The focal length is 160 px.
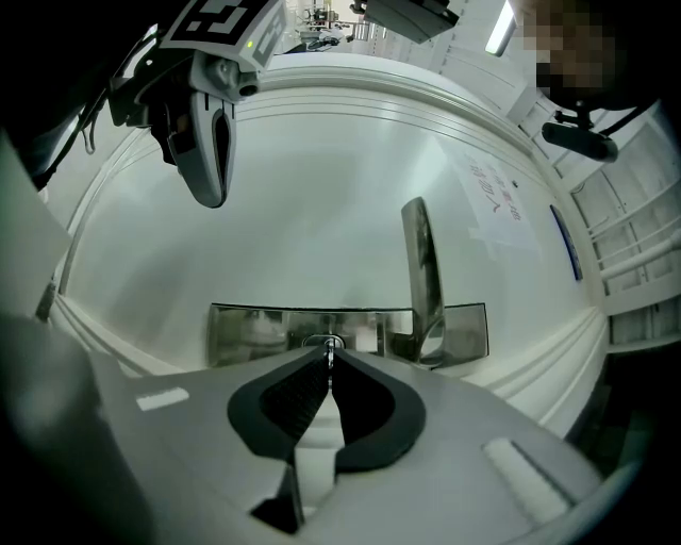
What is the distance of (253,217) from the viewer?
0.187 metres

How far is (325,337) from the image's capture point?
13.6 centimetres

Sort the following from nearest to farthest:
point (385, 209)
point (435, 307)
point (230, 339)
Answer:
point (435, 307), point (230, 339), point (385, 209)

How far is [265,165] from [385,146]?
0.217 meters

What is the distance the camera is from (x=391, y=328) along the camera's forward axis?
0.146 metres

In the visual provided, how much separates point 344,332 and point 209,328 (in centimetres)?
14.5

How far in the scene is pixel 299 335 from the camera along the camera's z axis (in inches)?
5.50

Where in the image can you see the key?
(329, 345)

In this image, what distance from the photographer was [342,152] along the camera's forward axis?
23.6 cm

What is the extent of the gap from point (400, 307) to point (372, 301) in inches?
1.23

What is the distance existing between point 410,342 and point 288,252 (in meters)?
0.148

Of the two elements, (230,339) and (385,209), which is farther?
(385,209)

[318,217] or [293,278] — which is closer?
[293,278]

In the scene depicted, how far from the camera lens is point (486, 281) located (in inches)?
7.06

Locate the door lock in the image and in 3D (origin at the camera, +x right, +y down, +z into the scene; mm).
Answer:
(255, 332), at (-80, 62, 137)

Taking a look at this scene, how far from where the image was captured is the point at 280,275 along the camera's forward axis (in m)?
0.167

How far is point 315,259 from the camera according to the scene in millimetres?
175

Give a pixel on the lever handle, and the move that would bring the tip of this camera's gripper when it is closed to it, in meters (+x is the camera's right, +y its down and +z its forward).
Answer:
[422,265], offset (0.068, -0.055, 0.001)

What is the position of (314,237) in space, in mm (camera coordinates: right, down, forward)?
(-29, -35, 183)

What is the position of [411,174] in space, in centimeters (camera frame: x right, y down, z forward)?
(12.0, -15.6, 23.0)
